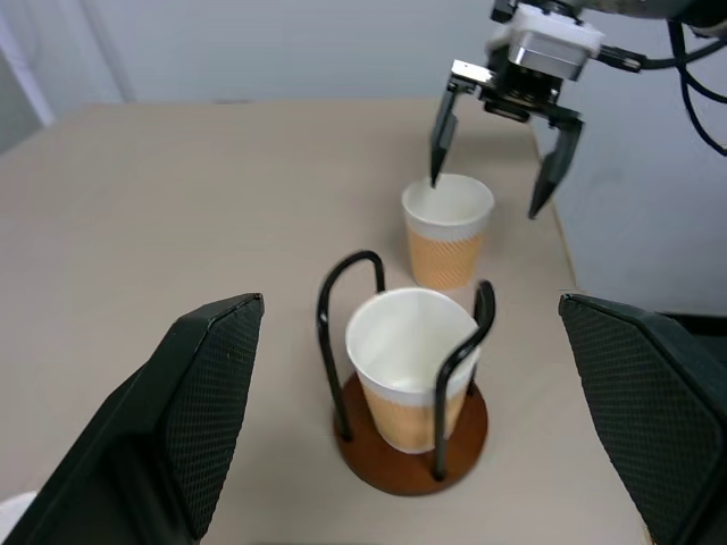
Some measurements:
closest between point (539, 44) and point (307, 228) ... Point (539, 44)
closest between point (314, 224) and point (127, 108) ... Point (314, 224)
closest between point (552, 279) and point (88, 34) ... Point (552, 279)
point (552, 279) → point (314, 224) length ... 24.4 centimeters
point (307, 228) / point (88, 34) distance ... 78.6 centimeters
